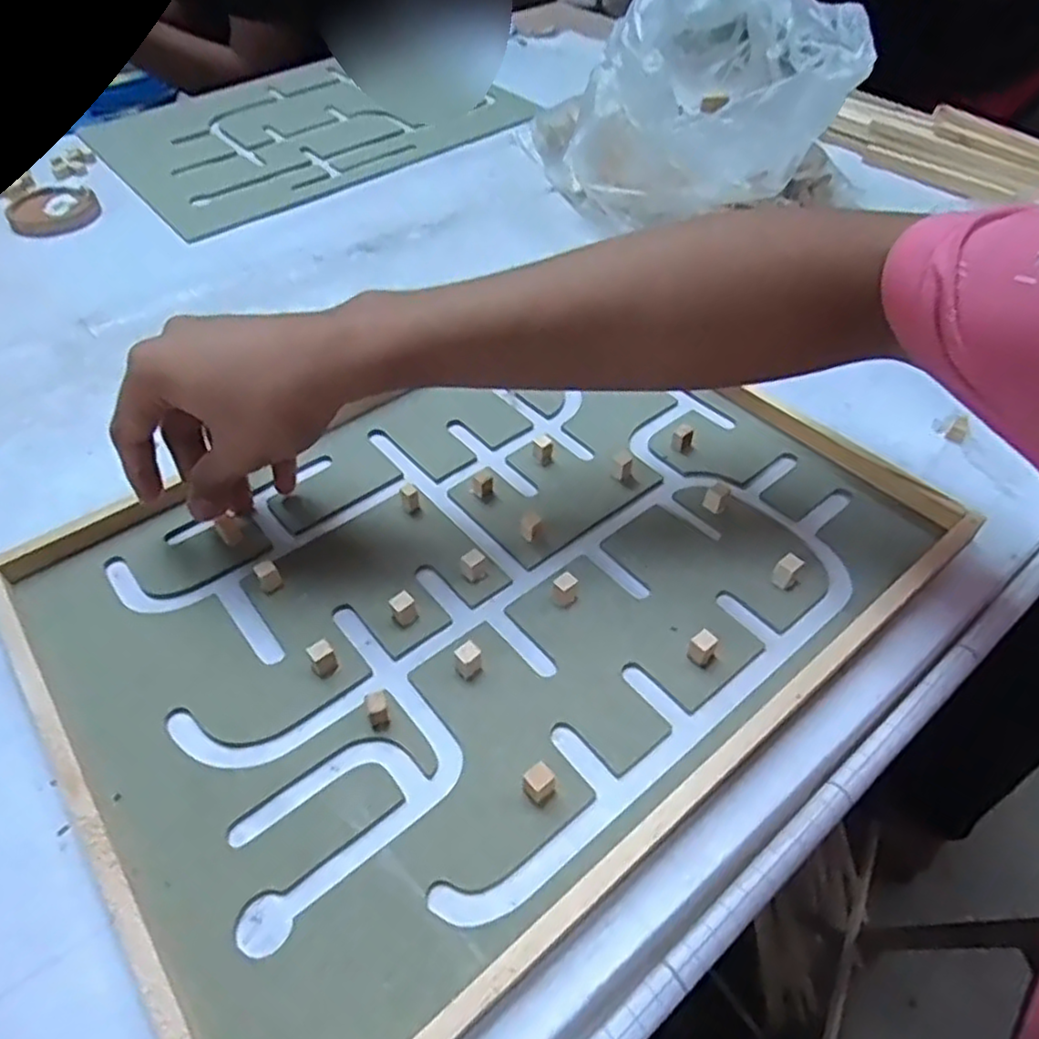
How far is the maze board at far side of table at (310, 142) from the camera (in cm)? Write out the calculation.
Opposite edges: (139, 199), (508, 91)
Actual size ≈ 40.6 cm
Size in pixels = √((508 − 139)² + (199 − 91)²) = 384 px
Focal length ≈ 710 px
Distance = focal length × actual size ÷ size in pixels = 710 × 40.6 ÷ 384 = 75.1 cm
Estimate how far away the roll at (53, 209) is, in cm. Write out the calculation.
Opposite edges: (6, 217), (100, 205)
Actual size ≈ 8.4 cm
Size in pixels = √((100 − 6)² + (217 − 205)²) = 95 px
Distance = focal length × actual size ÷ size in pixels = 710 × 8.4 ÷ 95 = 62.8 cm
